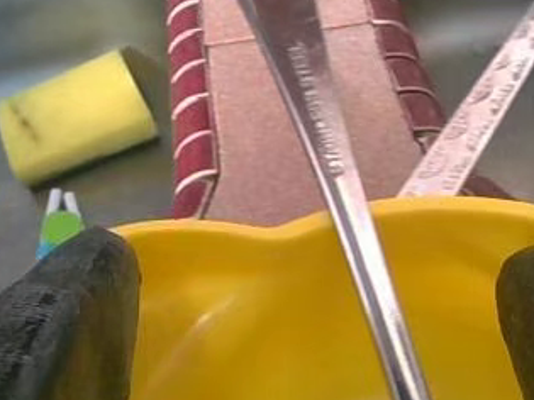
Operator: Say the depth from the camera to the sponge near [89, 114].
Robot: Somewhere near 0.426 meters.
